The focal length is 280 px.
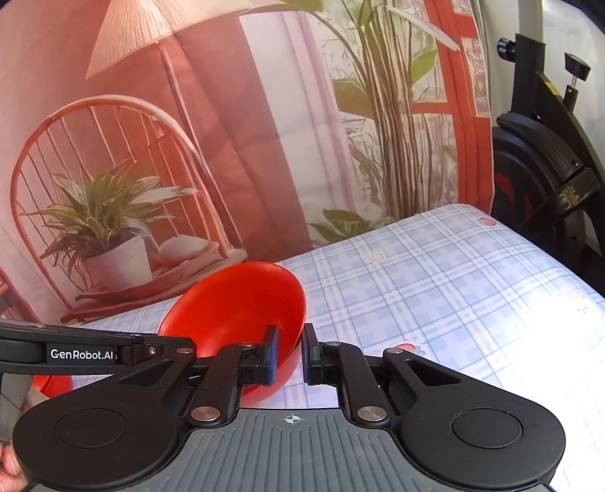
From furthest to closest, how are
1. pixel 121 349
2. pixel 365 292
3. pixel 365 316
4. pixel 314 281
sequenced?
pixel 314 281 > pixel 365 292 > pixel 365 316 > pixel 121 349

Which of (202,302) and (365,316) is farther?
(365,316)

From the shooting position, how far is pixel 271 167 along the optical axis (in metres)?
0.400

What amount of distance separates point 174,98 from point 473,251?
1.358 feet

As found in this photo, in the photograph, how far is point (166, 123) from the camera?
32.9 centimetres

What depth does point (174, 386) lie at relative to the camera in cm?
6.8

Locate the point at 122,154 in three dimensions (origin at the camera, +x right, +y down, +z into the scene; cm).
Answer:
(-24.5, -16.0, 33.7)

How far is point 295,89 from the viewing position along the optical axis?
0.333m

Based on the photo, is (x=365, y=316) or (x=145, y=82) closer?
(x=365, y=316)

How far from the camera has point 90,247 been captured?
406 mm

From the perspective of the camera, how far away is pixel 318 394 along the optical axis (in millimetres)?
197

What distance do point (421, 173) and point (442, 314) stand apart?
0.977 feet

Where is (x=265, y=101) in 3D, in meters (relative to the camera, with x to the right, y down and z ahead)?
(-0.034, -0.221, 0.339)

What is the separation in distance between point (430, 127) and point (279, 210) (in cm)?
28.4

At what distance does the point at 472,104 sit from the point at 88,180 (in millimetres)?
644

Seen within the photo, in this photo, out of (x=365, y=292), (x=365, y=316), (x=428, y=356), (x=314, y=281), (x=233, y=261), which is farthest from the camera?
(x=233, y=261)

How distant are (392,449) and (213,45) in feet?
1.355

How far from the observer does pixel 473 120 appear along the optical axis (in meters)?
0.367

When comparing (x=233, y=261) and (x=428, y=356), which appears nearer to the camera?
(x=428, y=356)

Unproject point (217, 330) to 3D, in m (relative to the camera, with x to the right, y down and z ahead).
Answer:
(-0.053, 0.049, 0.201)

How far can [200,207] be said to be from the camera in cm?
41.9

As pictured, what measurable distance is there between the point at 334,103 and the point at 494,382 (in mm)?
379

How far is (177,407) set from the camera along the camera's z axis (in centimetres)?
6.4
